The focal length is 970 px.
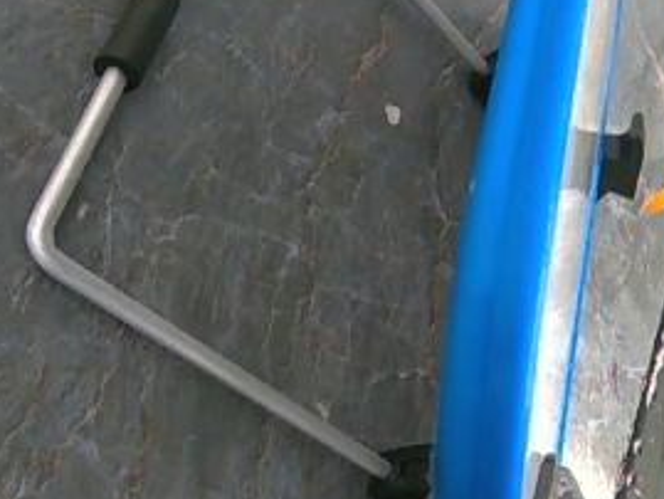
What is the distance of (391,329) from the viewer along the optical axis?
0.270 m

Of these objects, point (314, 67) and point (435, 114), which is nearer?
point (314, 67)

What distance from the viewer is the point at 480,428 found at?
0.062 m

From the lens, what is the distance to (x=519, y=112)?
66mm

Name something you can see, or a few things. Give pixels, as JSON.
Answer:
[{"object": "bent metal wire stand", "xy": [136, 35]}]

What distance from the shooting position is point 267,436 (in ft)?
0.755

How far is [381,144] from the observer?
0.952 feet

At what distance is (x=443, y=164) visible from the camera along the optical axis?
0.308 m

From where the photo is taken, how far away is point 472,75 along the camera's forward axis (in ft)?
1.100

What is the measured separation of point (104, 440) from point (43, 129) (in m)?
0.065

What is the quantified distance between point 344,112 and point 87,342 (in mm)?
109

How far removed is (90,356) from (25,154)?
0.139ft

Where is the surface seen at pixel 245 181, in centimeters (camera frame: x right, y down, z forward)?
(-2.0, -1.6, 24.9)

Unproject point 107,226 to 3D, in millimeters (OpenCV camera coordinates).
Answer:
(-46, -4, 218)

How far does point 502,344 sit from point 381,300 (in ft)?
0.696

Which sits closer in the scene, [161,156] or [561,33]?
[561,33]

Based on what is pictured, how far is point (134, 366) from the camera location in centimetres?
21.2

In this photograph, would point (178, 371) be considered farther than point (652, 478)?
No
